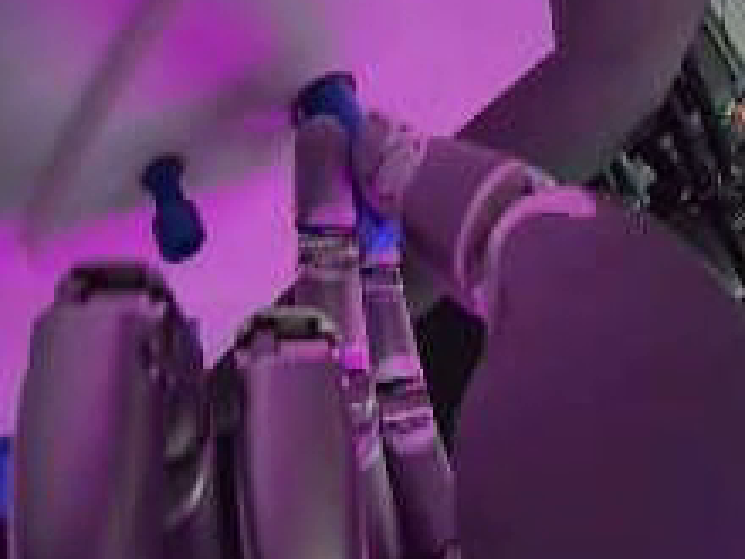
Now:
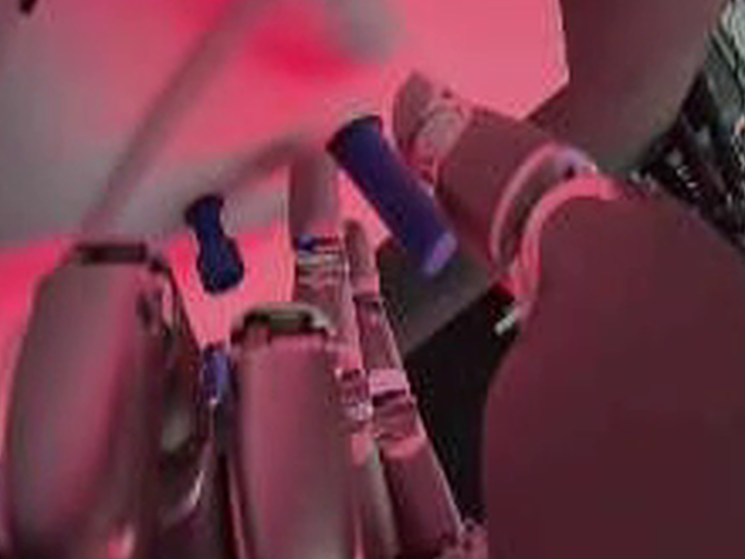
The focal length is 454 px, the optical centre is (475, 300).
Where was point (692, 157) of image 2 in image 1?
[683, 140]
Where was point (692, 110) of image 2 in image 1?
[683, 92]
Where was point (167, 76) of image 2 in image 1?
[118, 23]
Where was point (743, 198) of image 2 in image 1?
[733, 181]
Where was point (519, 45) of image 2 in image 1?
[501, 5]
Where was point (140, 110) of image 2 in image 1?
[90, 60]
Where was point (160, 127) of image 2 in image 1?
[113, 79]
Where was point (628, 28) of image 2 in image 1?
out of view
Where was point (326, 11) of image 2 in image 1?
out of view
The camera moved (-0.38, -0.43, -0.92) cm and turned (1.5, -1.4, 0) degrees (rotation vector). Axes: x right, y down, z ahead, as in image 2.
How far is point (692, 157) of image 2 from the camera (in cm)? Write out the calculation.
In image 1: (683, 140)
Lens distortion: too large to triangulate
Estimated depth ≈ 53.0 cm
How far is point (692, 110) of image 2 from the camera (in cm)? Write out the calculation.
In image 1: (683, 92)
Lens distortion: too large to triangulate
Estimated depth ≈ 53.5 cm
